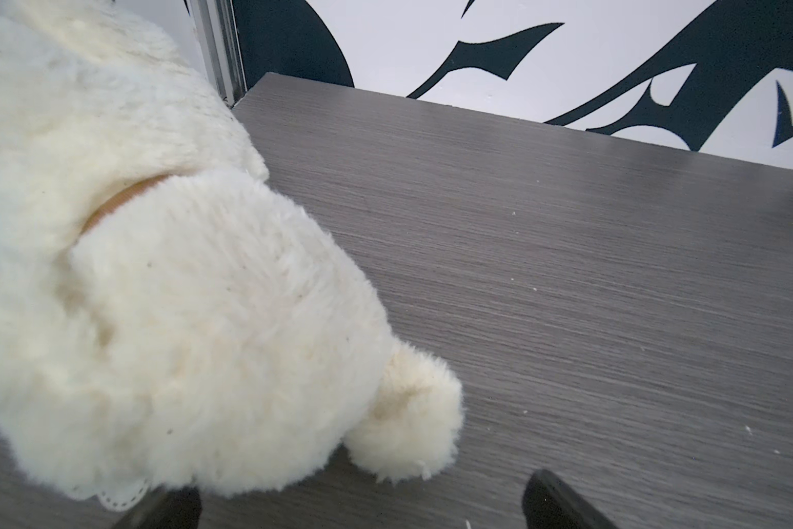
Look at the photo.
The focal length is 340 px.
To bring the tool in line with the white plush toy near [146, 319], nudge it left.
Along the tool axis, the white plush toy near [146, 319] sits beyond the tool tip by 1 centimetre.
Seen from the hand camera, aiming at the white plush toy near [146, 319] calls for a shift up.
